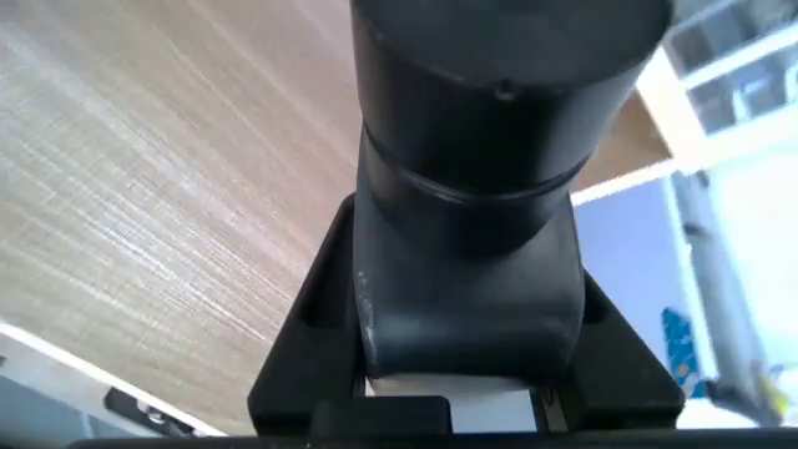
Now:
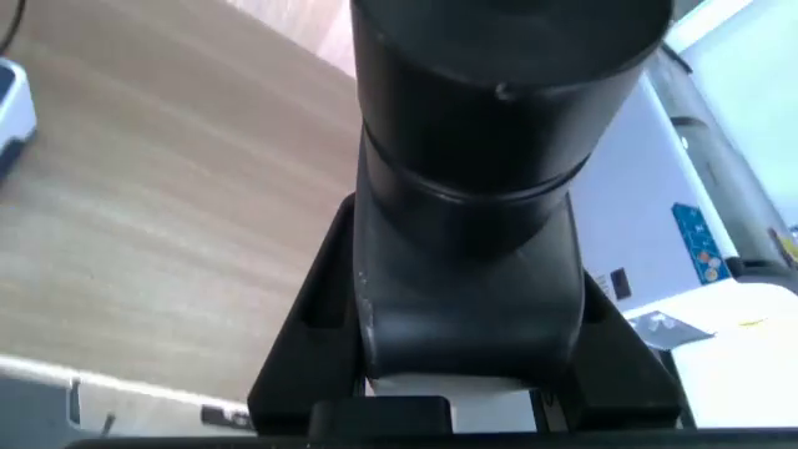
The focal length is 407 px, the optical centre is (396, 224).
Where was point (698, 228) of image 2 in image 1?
[683, 341]
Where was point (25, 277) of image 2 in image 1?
out of view
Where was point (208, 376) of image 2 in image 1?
[136, 350]
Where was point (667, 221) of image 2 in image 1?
[654, 323]
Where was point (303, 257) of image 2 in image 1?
[304, 237]
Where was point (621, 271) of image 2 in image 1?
hidden
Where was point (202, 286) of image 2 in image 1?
[169, 230]
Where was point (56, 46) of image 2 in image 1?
out of view
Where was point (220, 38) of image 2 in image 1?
out of view
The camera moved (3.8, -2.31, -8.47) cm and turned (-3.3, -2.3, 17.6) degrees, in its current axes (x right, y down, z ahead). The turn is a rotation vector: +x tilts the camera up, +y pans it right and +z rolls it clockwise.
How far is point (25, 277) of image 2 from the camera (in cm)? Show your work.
Match in image 1: out of view, so can't triangulate
Depth by eye ≈ 29.8 cm
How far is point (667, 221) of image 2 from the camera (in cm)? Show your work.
Match in image 1: (654, 323)
Lens distortion: small
Corrected for the turn = (654, 323) rotated by (3.3, 2.3, -17.6) degrees = (690, 215)
Shift in x = 690 - 667 = 23 px
Pixels from centre = 690 - 396 = 294 px
Depth = (focal length · move right - pixels from centre · move ahead) / shift = (407 · 3.8 - 294 · (-8.47)) / 23 = (1546.6 - (-2490.18)) / 23 = 4036.78 / 23 = 175.5 cm
